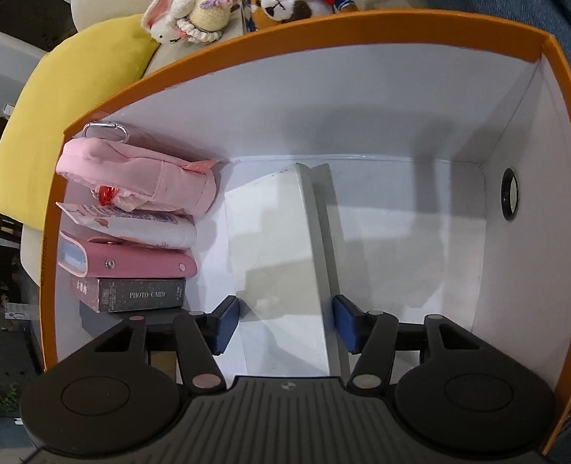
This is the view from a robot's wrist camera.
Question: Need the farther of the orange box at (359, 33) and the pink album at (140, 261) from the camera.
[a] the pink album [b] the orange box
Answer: a

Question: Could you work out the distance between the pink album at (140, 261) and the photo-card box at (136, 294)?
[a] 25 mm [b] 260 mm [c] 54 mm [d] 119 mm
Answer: a

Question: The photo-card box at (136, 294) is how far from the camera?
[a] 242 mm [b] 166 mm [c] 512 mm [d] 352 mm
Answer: b

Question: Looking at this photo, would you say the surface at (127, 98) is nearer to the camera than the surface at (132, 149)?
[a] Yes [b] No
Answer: a

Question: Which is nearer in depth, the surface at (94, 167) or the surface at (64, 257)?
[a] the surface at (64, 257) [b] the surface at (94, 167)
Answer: b

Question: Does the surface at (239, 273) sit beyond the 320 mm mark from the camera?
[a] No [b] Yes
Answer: a

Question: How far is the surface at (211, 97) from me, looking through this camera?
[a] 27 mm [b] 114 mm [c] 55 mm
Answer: b

